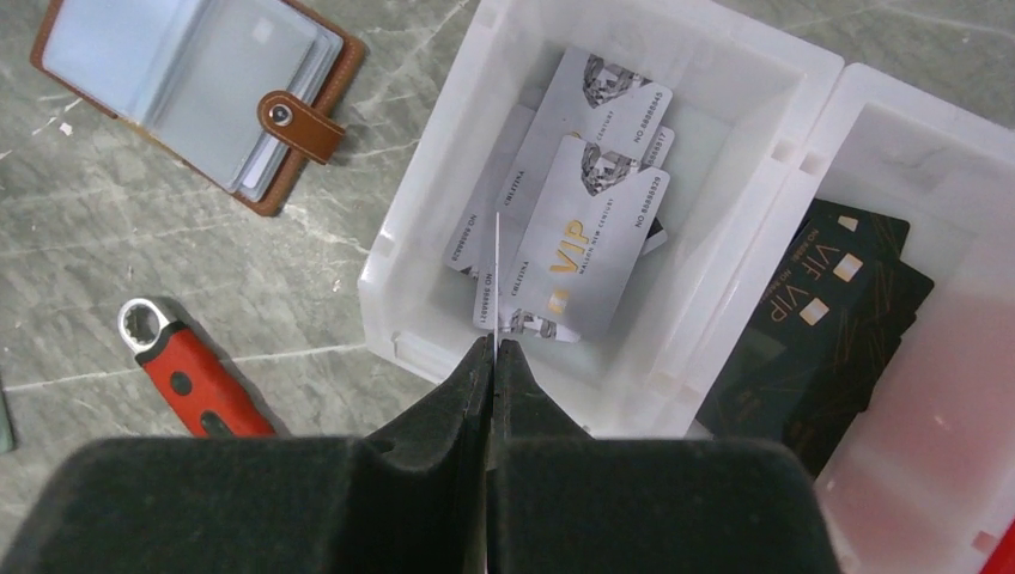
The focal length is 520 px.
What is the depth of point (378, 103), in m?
0.265
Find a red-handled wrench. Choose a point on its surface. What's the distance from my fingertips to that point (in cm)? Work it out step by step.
Where the fingertips would meet: at (496, 349), depth ≈ 14.9 cm
Red-handled wrench: at (210, 401), depth ≈ 27.5 cm
Forward = object depth − fingertip depth = 27.5 − 14.9 = 12.6 cm
Right of the fingertips ≈ -15.8 cm
Down from the fingertips ≈ 4.4 cm
Straight-line distance = √(forward² + right² + down²) = √(12.6² + (-15.8)² + 4.4²) = 20.7 cm
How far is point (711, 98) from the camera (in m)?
0.223
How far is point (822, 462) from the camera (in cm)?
25.1
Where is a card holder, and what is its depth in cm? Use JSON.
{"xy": [132, 89], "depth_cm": 26.9}
